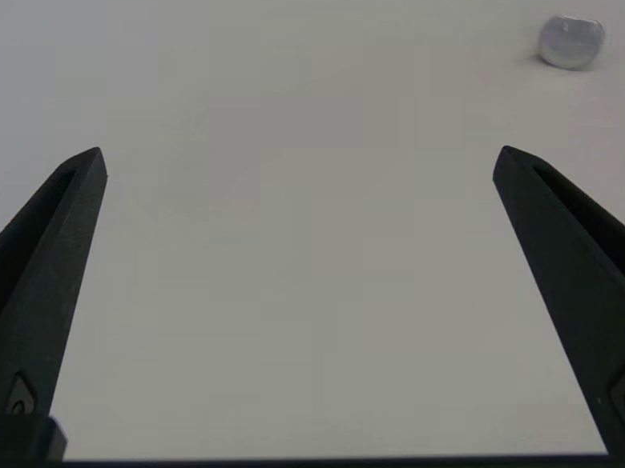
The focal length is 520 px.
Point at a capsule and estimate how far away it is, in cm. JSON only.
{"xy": [570, 42], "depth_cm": 32.1}
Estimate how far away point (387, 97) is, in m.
0.353
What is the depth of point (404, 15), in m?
0.396
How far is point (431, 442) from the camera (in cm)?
23.2
